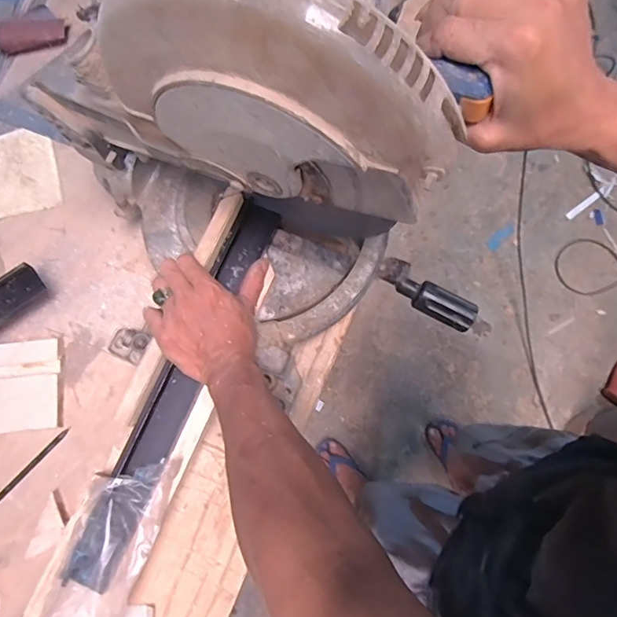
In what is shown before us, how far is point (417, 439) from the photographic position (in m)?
1.315

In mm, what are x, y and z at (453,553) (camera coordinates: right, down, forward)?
(163, 276, 510)

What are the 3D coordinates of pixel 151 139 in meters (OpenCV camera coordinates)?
(-0.145, -0.155, 0.423)

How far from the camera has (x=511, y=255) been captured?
1.434 m

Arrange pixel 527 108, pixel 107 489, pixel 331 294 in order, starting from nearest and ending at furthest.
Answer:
1. pixel 527 108
2. pixel 107 489
3. pixel 331 294

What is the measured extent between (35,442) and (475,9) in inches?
25.42

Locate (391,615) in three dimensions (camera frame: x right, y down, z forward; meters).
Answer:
(0.040, 0.147, 0.215)

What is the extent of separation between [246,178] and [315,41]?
0.532ft

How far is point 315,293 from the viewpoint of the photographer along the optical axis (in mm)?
551

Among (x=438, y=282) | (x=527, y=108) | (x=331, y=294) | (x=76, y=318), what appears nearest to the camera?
(x=527, y=108)

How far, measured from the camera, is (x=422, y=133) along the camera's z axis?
0.908 feet

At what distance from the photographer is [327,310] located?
1.791 feet

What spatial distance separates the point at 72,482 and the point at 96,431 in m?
0.066

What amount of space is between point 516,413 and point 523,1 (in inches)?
48.66

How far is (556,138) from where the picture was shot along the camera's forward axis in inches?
13.05

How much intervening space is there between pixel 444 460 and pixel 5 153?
122.6cm

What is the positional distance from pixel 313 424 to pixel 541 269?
0.841 m

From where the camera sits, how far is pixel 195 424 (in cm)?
50.1

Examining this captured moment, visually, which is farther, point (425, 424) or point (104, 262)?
point (425, 424)

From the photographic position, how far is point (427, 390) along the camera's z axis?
1.356 metres

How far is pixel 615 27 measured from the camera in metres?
1.589

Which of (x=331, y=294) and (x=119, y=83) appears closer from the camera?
(x=119, y=83)

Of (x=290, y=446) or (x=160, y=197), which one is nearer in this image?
(x=290, y=446)
